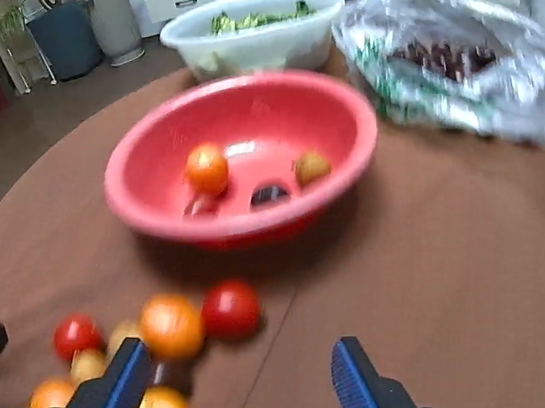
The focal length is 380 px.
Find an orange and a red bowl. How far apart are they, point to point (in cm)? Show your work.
Orange: at (170, 325), depth: about 19.4 cm
Red bowl: at (263, 119), depth: about 32.3 cm
Gap in the image plane: about 16.6 cm
Depth gap = 32.3 - 19.4 = 12.9 cm
Total distance = sqrt(gap in the image plane^2 + depth gap^2) = sqrt(16.6^2 + 12.9^2) = 21.0 cm
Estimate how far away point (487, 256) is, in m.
0.205
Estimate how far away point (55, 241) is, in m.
0.317
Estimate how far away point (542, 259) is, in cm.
19.1
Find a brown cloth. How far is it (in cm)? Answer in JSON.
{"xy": [500, 277], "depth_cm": 19.3}
